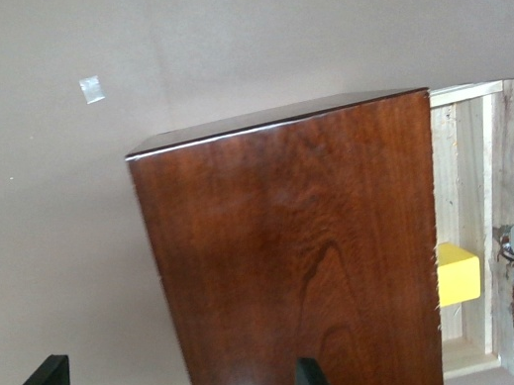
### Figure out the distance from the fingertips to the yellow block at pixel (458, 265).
14.5 inches.

